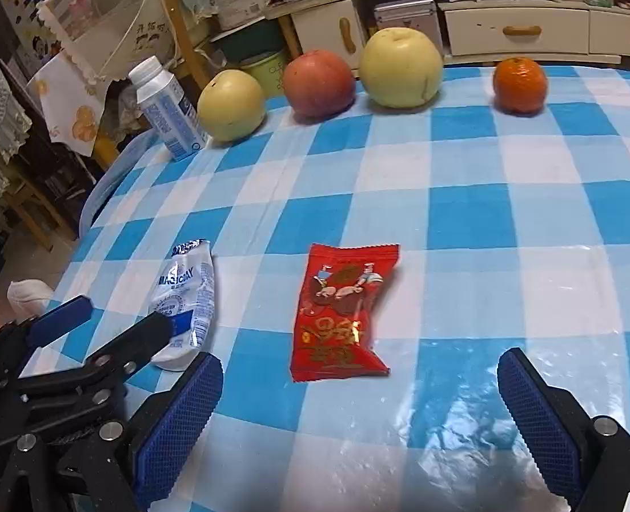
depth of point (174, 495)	16.0 centimetres
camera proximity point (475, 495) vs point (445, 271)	point (475, 495)
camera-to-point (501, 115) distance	25.7 centimetres
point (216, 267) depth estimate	26.2 centimetres
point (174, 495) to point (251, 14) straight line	155.9 centimetres
